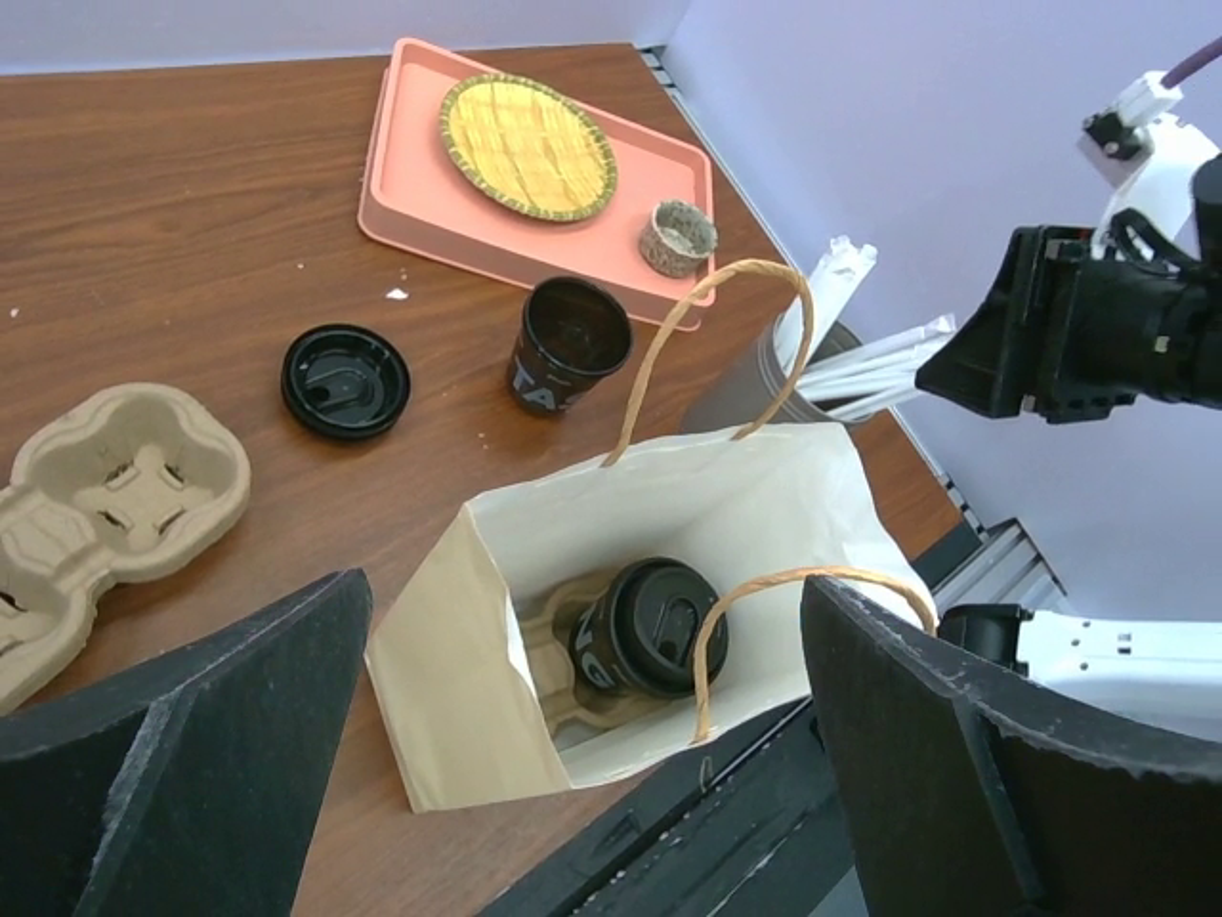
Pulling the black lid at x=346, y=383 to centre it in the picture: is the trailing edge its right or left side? left
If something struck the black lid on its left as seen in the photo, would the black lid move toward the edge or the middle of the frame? the middle
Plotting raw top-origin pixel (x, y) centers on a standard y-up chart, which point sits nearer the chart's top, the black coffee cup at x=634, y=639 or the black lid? the black coffee cup
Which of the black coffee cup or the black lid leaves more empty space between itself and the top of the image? the black coffee cup
